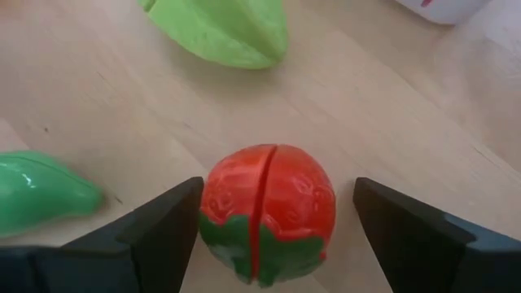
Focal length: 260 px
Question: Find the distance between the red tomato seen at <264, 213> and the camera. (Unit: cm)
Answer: Roughly 6.8 cm.

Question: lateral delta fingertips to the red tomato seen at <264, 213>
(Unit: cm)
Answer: Left by 0.9 cm.

